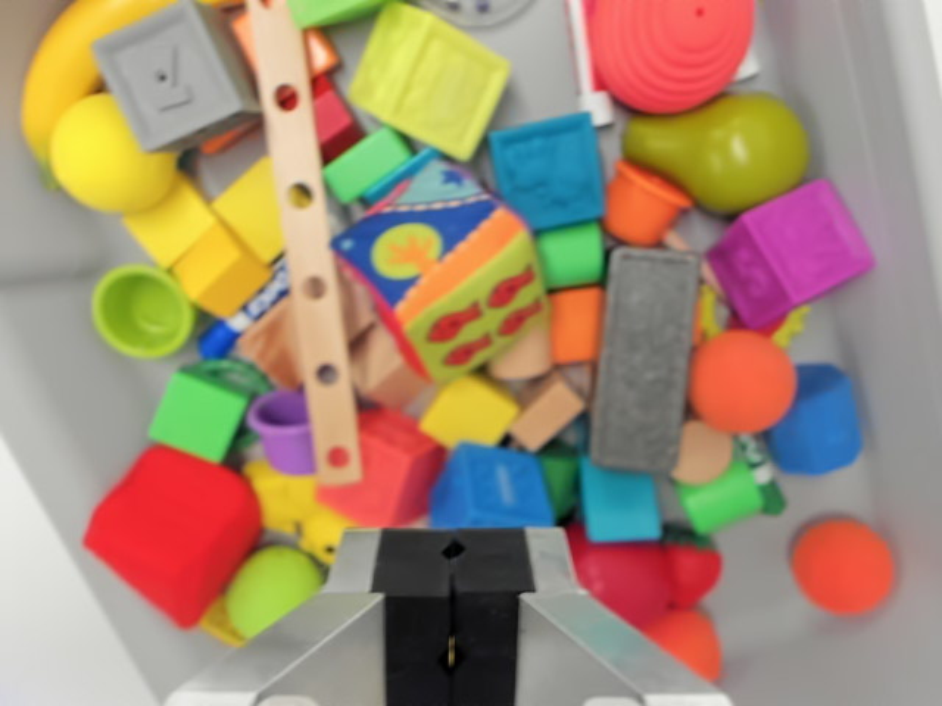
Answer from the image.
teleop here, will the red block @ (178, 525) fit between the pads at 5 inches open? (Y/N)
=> Y
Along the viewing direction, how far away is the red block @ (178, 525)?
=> 17.4 inches
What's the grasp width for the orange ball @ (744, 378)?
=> 2.3 inches
